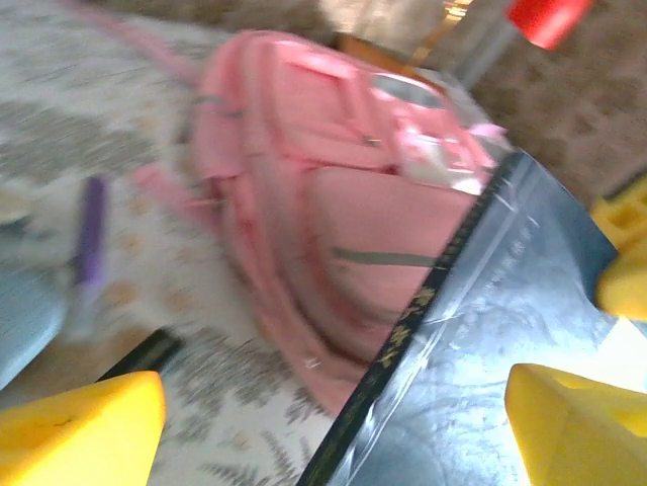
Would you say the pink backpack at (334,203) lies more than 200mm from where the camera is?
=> yes
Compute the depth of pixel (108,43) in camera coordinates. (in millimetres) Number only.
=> 400
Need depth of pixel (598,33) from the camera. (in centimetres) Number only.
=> 66.6
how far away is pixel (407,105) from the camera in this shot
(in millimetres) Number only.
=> 464
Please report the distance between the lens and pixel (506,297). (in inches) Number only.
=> 4.9
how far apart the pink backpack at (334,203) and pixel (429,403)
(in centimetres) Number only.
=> 21.0
